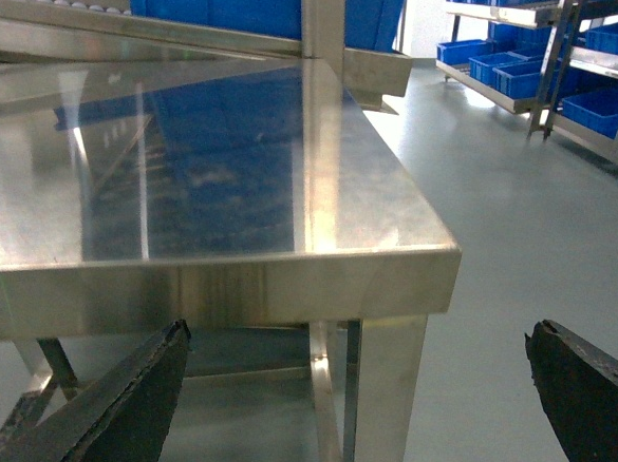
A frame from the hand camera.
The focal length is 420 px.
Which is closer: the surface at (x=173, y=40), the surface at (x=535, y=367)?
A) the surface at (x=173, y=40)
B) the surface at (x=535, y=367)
B

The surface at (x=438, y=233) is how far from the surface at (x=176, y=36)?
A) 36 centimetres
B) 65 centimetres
B

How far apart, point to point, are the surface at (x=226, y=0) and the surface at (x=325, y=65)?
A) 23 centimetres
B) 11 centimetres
A

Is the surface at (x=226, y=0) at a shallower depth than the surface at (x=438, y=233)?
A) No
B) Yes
A

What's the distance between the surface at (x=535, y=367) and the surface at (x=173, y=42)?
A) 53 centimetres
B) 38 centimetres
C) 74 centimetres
C

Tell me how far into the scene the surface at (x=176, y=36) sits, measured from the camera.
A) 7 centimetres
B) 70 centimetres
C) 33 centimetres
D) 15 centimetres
B

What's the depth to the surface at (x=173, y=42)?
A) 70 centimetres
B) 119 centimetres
A

